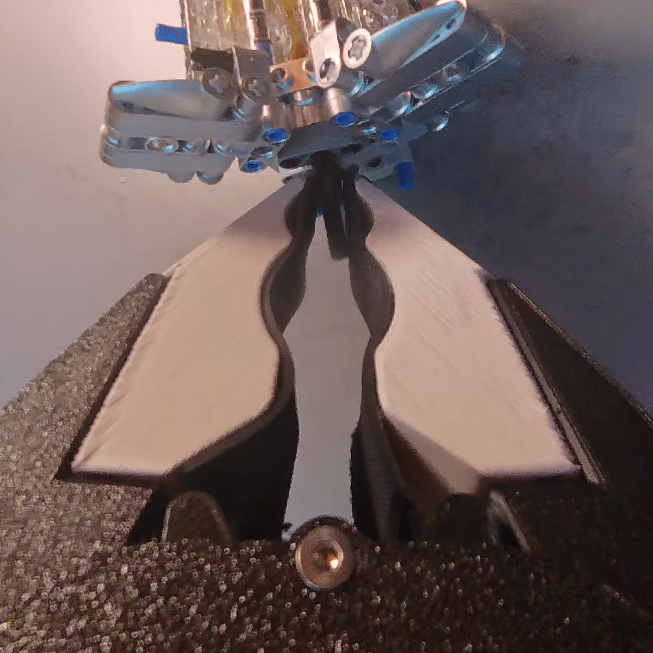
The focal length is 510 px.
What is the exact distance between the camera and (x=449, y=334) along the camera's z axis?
0.281ft

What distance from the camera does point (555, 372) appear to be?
0.080m

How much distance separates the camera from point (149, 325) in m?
0.087

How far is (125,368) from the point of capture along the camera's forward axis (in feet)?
0.266

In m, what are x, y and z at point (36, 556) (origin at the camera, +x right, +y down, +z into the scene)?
(-0.032, 0.024, 0.062)

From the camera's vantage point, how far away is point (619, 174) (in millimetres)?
139

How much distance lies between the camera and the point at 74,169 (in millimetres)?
233

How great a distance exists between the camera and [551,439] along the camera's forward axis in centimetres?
7.2

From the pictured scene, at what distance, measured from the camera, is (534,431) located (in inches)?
2.85

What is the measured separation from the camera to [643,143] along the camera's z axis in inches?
5.36
